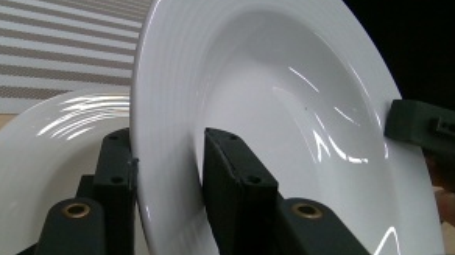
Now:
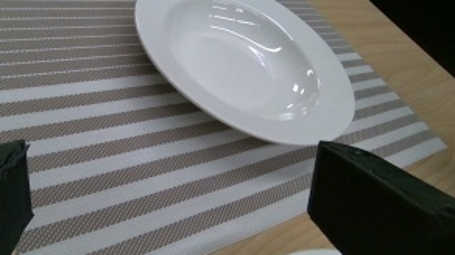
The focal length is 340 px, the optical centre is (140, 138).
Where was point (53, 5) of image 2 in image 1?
out of view
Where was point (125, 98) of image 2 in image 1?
[43, 13]
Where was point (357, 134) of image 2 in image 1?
hidden
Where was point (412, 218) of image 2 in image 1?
on the gripper
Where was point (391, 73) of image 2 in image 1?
hidden
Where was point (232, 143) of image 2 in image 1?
hidden
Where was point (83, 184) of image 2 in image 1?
out of view
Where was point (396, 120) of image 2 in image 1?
hidden
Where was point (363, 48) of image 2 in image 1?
hidden
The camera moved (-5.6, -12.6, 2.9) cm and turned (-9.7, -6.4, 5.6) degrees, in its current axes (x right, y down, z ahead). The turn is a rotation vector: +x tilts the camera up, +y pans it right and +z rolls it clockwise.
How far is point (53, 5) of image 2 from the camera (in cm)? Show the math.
Match in image 1: out of view, so can't triangulate
Estimated depth ≈ 30.3 cm
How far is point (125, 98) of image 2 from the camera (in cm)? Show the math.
Match in image 1: (43, 13)
Lens distortion: small
Without the rotation = (43, 13) rotated by (9.7, 6.4, -5.6) degrees = (62, -43)
Parallax in y = -43 − 98 = -141 px
Pixels from centre = -43 − 138 = -181 px
Depth = (focal length × move down − pixels from centre × move ahead) ÷ parallax = (340 × (-12.6) − (-181) × 2.9) ÷ (-141) = (-4284 − (-524.9)) ÷ (-141) = -3759.1 ÷ (-141) = 26.7 cm
